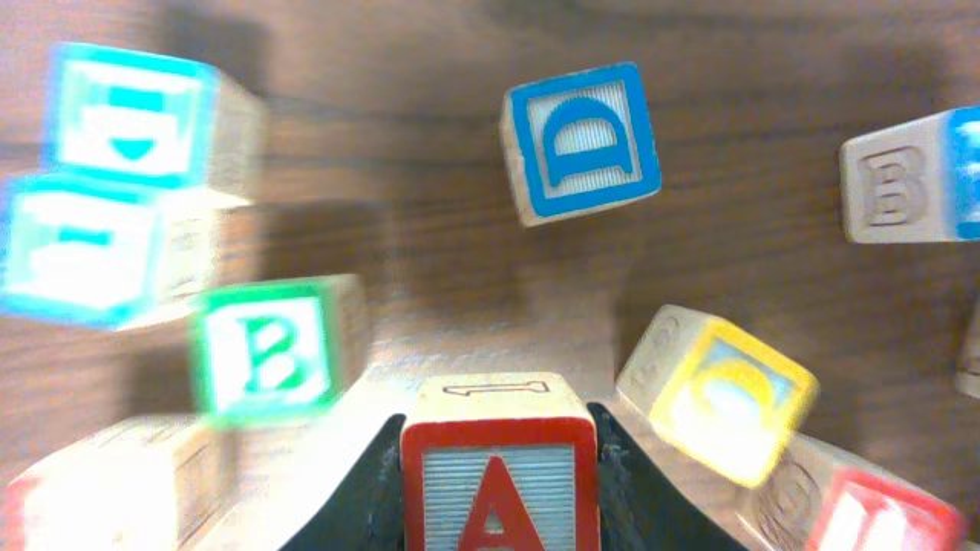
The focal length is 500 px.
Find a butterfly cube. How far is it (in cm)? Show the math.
Position in the image: (155, 121)
Edge pixels: (143, 184), (165, 57)
Size in the image = √((165 - 143)² + (184 - 57)²) = 129 px
Actual size ≈ 2.9 cm
Depth = focal length · actual size / size in the image = 500 · 2.9 / 129 = 11.2 cm
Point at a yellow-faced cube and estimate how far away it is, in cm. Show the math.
Position in the image: (723, 392)
Edge pixels: (680, 447), (749, 335)
Size in the image = √((749 - 680)² + (447 - 335)²) = 132 px
Actual size ≈ 3.1 cm
Depth = focal length · actual size / size in the image = 500 · 3.1 / 132 = 11.7 cm
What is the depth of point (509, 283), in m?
0.143
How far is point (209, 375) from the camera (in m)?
0.112
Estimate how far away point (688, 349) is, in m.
0.115
